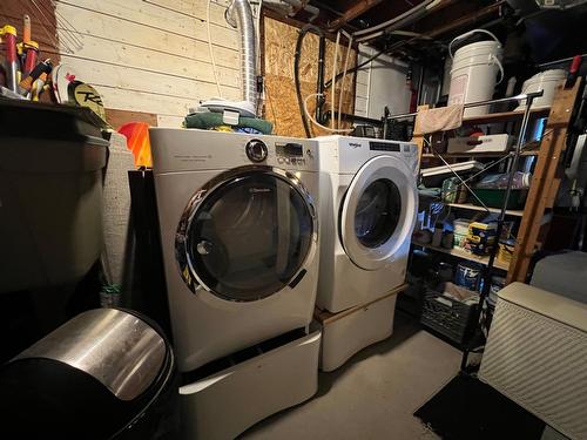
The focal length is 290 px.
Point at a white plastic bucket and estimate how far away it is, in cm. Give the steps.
Position in the image: (474, 73)
Opposite edges: (466, 115), (484, 29)
Span in pixels = sqrt((484 - 466)^2 + (115 - 29)^2) = 88 px
Actual span ≈ 51.8 cm
Depth = focal length * actual span / span in pixels = 290 * 51.8 / 88 = 170.7 cm
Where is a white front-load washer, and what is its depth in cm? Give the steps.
Position in the image: (235, 238)
Opposite edges: (233, 133), (235, 351)
Span in pixels = sqrt((235 - 233)^2 + (351 - 133)^2) = 218 px
Actual span ≈ 81.0 cm
Depth = focal length * actual span / span in pixels = 290 * 81.0 / 218 = 107.8 cm
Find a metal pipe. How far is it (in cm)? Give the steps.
Position in the image: (503, 215)
Opposite edges: (463, 370), (533, 93)
Span in pixels = sqrt((533 - 463)^2 + (370 - 93)^2) = 286 px
Actual span ≈ 147.3 cm
Depth = focal length * actual span / span in pixels = 290 * 147.3 / 286 = 149.4 cm
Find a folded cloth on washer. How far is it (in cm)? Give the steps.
Position in the image: (218, 121)
Opposite edges: (186, 119), (272, 126)
Span in pixels = sqrt((272 - 186)^2 + (126 - 119)^2) = 86 px
Actual span ≈ 38.0 cm
Depth = focal length * actual span / span in pixels = 290 * 38.0 / 86 = 128.1 cm
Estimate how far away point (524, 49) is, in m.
1.921
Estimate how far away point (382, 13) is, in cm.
217.1
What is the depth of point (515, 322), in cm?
134.9
